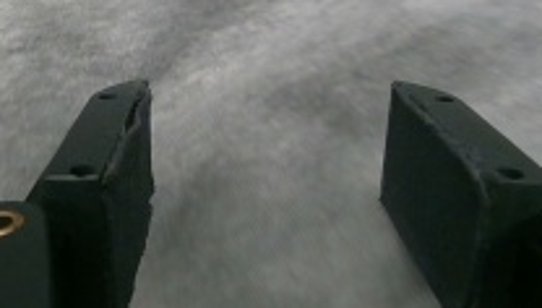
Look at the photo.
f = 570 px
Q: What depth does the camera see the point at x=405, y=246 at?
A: 3.9 inches
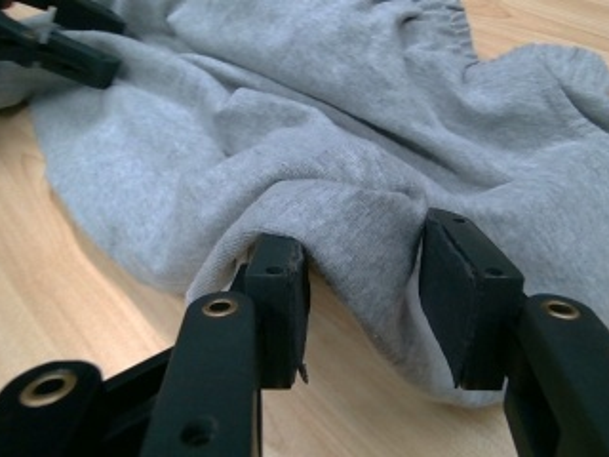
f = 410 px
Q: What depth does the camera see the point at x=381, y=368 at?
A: 6.7 inches
